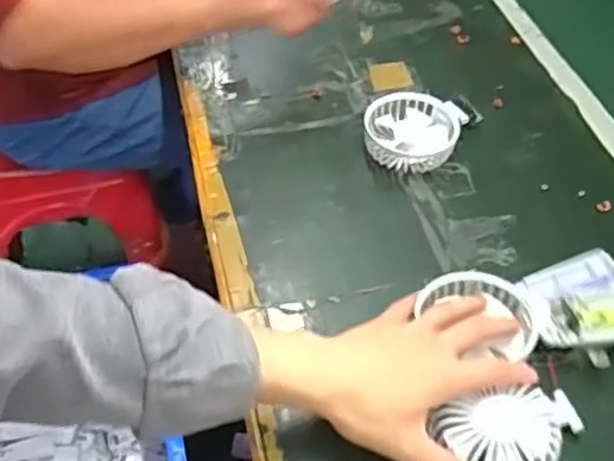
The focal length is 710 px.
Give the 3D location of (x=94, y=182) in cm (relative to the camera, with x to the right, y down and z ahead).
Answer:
(-31.3, -7.1, 103.6)

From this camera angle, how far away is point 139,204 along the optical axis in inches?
42.52

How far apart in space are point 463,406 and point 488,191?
0.829ft

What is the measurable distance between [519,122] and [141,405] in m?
0.485

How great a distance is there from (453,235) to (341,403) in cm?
23.9

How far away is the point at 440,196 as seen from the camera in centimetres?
66.5

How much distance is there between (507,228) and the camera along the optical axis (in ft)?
2.103

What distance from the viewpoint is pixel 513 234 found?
63.6 centimetres

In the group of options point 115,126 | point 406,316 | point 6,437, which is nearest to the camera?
point 406,316

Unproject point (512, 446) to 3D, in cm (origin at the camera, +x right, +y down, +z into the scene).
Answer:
(13.6, 14.3, 46.9)

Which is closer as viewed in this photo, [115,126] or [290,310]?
[290,310]

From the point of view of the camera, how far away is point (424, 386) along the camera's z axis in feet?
1.529

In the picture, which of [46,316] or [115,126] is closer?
[46,316]

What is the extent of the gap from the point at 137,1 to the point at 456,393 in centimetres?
46.4

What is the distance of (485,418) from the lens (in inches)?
18.94

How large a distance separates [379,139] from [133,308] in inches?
13.61

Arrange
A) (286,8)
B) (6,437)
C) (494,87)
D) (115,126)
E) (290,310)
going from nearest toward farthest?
(290,310) → (286,8) → (494,87) → (115,126) → (6,437)

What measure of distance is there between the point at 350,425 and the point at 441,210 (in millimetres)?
263

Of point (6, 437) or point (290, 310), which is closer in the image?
point (290, 310)

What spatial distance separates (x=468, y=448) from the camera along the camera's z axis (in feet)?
1.544

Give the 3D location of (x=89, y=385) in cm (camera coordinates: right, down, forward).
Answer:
(-12.7, 9.1, 40.7)

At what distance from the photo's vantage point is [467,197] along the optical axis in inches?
26.22

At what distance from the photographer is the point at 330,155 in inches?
27.60
